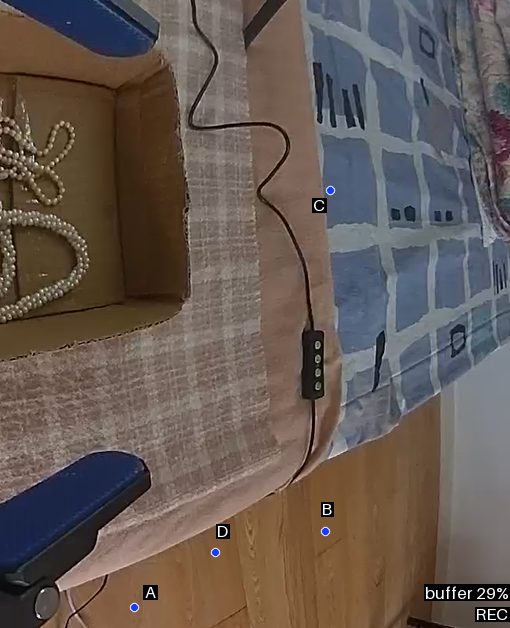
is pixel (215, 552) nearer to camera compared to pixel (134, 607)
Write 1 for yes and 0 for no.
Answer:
0
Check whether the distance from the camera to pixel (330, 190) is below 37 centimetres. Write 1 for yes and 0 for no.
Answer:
0
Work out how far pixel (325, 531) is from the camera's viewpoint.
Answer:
107.6 centimetres.
